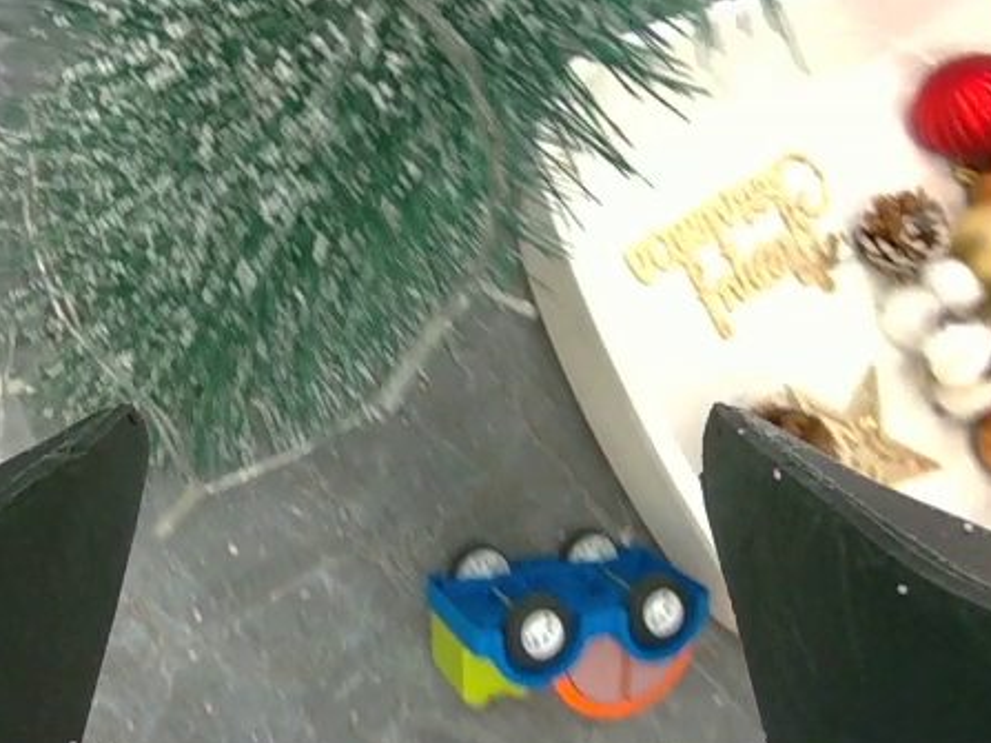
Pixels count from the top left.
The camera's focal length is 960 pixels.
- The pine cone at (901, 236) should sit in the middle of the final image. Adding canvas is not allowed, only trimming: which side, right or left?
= left
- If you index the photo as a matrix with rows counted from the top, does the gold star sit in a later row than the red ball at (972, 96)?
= yes
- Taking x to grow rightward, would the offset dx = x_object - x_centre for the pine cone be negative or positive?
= positive
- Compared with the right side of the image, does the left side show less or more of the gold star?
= less
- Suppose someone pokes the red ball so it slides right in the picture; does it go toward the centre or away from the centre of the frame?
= away from the centre
